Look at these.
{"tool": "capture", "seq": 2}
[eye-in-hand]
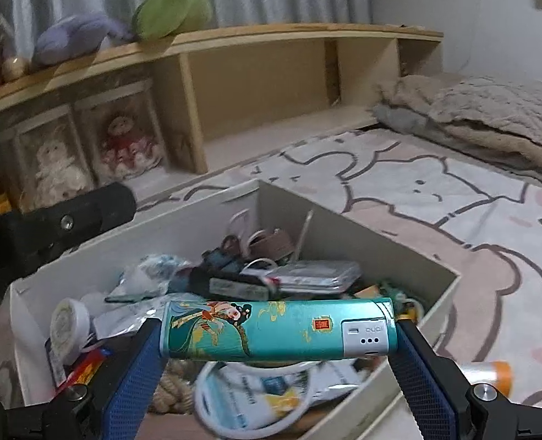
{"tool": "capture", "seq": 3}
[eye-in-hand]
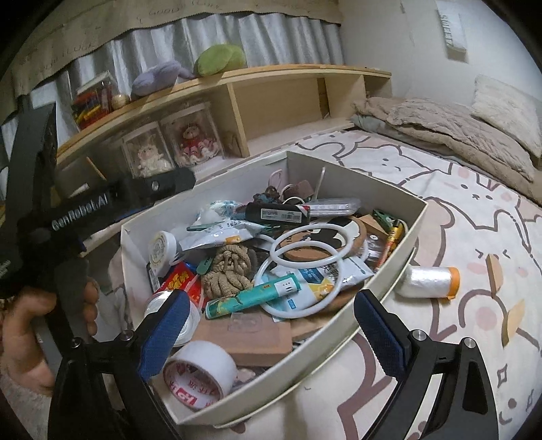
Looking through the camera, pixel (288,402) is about 157 mm away.
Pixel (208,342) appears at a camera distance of 121 mm.
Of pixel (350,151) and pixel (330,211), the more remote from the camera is pixel (350,151).
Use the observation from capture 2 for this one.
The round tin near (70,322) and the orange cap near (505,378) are 373 mm apart.
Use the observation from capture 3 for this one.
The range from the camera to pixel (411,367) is 50 mm.
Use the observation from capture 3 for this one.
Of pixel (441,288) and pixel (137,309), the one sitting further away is pixel (441,288).
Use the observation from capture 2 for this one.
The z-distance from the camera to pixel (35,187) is 533 mm.
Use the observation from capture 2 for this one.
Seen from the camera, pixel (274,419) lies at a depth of 174 mm.
